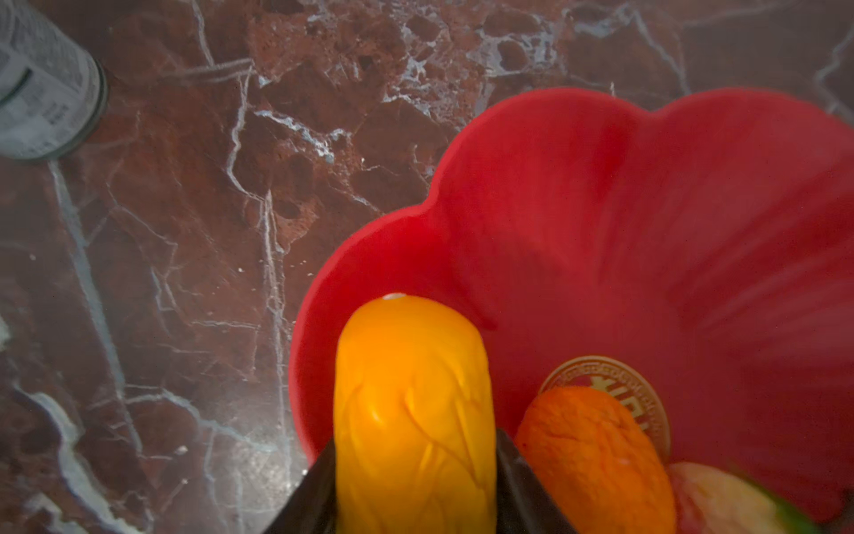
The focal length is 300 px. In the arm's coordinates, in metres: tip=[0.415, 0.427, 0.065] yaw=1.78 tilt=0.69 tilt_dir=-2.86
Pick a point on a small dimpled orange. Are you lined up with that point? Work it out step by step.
Small dimpled orange: pixel (596, 457)
Spot straight below the gripper: (412, 440)
Gap right in the image ≈ 0.060 m
Gap up in the image ≈ -0.007 m
Image right, in the arm's axes = (cos(yaw), sin(yaw)) = (cos(1.78), sin(1.78)) = (-0.208, 0.978)
Image up, in the arm's axes = (-sin(yaw), cos(yaw)) = (-0.978, -0.208)
Move = gap right × image right + gap up × image up = 0.060 × (-0.208, 0.978) + (-0.007) × (-0.978, -0.208) = (-0.006, 0.060) m
Goal = tip + move = (0.415, 0.427) + (-0.006, 0.060) = (0.409, 0.487) m
Distance to move = √((-0.006)² + 0.060²) = 0.060 m
Lined up (within 0.02 m)? 0.060 ≥ 0.02, so no
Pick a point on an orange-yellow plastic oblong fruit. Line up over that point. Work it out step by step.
Orange-yellow plastic oblong fruit: pixel (412, 370)
Spot straight below the gripper: (412, 440)
Gap right in the image ≈ 0.003 m
Gap up in the image ≈ 0.022 m
Image right, in the arm's axes = (cos(yaw), sin(yaw)) = (cos(1.78), sin(1.78)) = (-0.208, 0.978)
Image up, in the arm's axes = (-sin(yaw), cos(yaw)) = (-0.978, -0.208)
Move = gap right × image right + gap up × image up = 0.003 × (-0.208, 0.978) + 0.022 × (-0.978, -0.208) = (-0.022, -0.002) m
Goal = tip + move = (0.415, 0.427) + (-0.022, -0.002) = (0.393, 0.425) m
Distance to move = √((-0.022)² + (-0.002)²) = 0.022 m
Lined up to begin with (within 0.02 m)? 0.022 ≥ 0.02, so no
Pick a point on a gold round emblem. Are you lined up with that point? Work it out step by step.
Gold round emblem: pixel (647, 397)
Spot straight below the gripper: (412, 440)
Gap right in the image ≈ 0.104 m
Gap up in the image ≈ 0.003 m
Image right, in the arm's axes = (cos(yaw), sin(yaw)) = (cos(1.78), sin(1.78)) = (-0.208, 0.978)
Image up, in the arm's axes = (-sin(yaw), cos(yaw)) = (-0.978, -0.208)
Move = gap right × image right + gap up × image up = 0.104 × (-0.208, 0.978) + 0.003 × (-0.978, -0.208) = (-0.025, 0.101) m
Goal = tip + move = (0.415, 0.427) + (-0.025, 0.101) = (0.390, 0.528) m
Distance to move = √((-0.025)² + 0.101²) = 0.104 m
Lined up (within 0.02 m)? 0.104 ≥ 0.02, so no
